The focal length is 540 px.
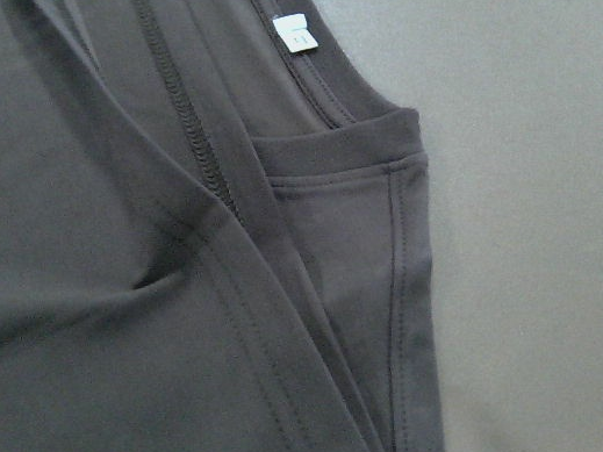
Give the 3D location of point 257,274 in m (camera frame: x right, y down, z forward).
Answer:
(-0.015, 0.017, 0.186)

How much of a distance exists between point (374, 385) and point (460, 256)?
55 mm

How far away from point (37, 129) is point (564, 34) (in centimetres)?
21.6

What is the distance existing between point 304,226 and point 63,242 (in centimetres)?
8.6

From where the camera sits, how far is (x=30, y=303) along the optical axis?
18.3cm

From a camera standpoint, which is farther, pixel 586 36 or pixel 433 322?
pixel 586 36

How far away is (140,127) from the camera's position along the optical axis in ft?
0.681

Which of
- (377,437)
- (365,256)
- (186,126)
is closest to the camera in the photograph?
(377,437)

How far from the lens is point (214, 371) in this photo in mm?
175

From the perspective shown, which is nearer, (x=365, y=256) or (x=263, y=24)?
(x=365, y=256)

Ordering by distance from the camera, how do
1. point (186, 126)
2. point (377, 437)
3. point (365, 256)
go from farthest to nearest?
point (186, 126) > point (365, 256) > point (377, 437)

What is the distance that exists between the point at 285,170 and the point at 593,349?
12.1cm

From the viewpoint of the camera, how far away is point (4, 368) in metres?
0.176

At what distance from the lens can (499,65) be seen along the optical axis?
218 mm

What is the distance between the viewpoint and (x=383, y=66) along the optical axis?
0.717ft

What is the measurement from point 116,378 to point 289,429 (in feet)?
0.192

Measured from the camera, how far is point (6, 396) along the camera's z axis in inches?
6.79

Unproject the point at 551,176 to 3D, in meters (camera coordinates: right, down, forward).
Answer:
(0.093, -0.019, 0.200)

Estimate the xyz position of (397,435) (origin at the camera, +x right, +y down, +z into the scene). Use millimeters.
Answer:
(30, 65, 166)

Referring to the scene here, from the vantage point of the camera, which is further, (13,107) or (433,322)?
(13,107)

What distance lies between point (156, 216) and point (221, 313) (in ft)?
0.142

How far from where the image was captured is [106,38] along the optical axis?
0.223 m

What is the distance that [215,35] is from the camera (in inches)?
8.74
